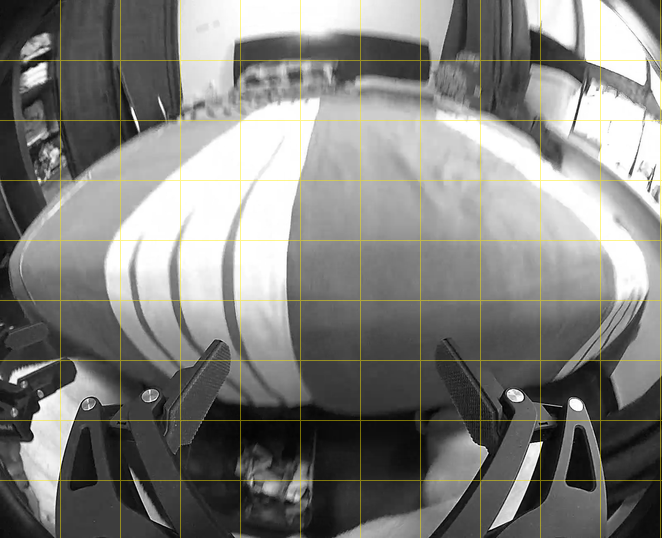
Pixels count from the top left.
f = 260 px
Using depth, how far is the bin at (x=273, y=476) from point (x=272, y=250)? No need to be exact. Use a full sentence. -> The actual distance between the bin at (x=273, y=476) and point (x=272, y=250) is close to 491 millimeters.
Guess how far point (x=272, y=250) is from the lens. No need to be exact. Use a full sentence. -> In this image, the depth of point (x=272, y=250) is roughly 185 millimeters.
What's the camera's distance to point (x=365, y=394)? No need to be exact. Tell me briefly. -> Measured from the camera, point (x=365, y=394) is 235 millimeters away.
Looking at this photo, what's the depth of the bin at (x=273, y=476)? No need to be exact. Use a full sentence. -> The bin at (x=273, y=476) lies at roughly 394 millimeters from the camera.
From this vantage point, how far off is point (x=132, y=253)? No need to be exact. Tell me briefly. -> Point (x=132, y=253) has a depth from the camera of 187 millimeters.
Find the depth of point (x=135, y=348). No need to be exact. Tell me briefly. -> Looking through the camera, point (x=135, y=348) is about 228 millimeters away.
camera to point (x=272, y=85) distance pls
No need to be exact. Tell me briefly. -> Point (x=272, y=85) is at a depth of 1238 millimeters.
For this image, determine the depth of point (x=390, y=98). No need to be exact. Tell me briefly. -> Point (x=390, y=98) lies at roughly 1068 millimeters from the camera.
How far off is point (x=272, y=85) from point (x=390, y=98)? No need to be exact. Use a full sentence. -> Taking depth into account, point (x=390, y=98) and point (x=272, y=85) are 738 millimeters apart.
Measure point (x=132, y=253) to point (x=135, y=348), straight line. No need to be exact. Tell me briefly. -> distance from point (x=132, y=253) to point (x=135, y=348) is roughly 125 millimeters
